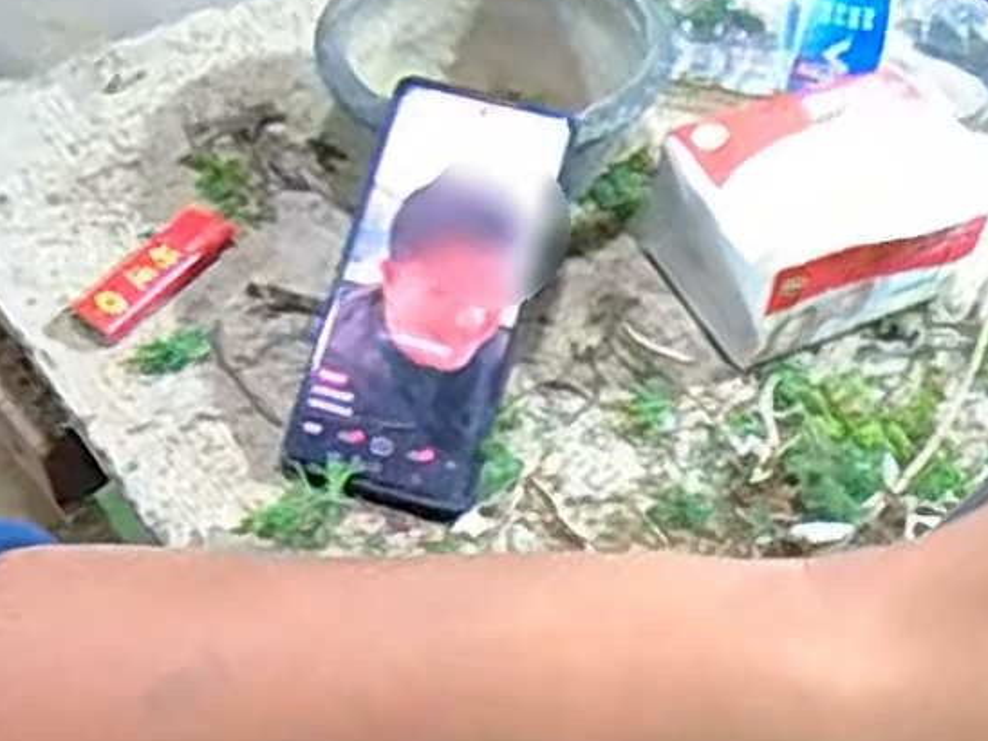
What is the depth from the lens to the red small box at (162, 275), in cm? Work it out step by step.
Opposite edges: (86, 330), (221, 215)
Physical size parallel to the image plane ≈ 7.8 cm
Apparent size = √((221 − 86)² + (330 − 215)²) = 177 px
Focal length ≈ 1370 px
Depth = focal length × physical size ÷ apparent size = 1370 × 7.8 ÷ 177 = 60.4 cm
